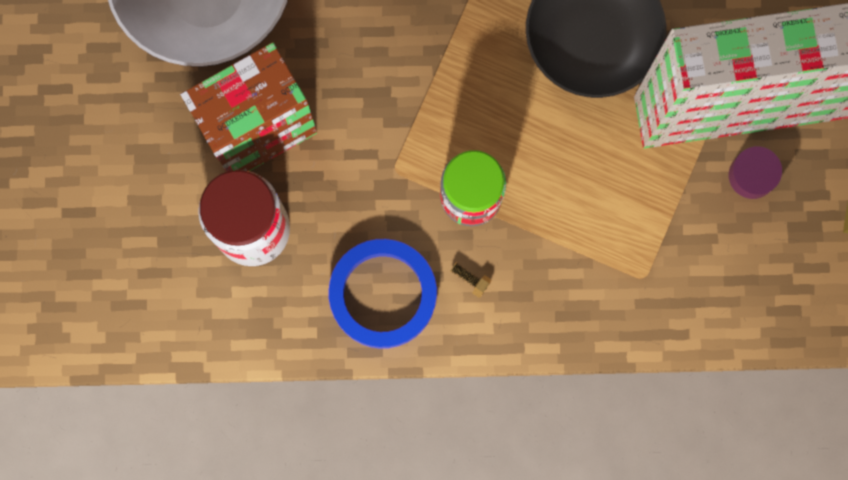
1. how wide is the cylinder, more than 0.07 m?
no
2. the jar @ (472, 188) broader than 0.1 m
no
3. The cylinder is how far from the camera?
1.72 m
